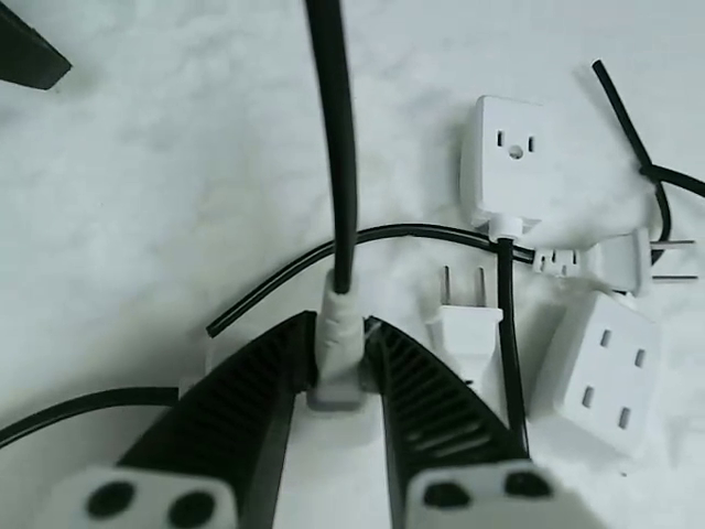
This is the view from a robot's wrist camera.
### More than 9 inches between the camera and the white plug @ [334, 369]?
No

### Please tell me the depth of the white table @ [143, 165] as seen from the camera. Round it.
7 inches

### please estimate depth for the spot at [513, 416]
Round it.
6 inches

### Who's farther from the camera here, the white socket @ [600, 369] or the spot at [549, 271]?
The spot at [549, 271]

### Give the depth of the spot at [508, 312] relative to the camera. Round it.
7 inches

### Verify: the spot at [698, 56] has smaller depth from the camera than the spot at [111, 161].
No

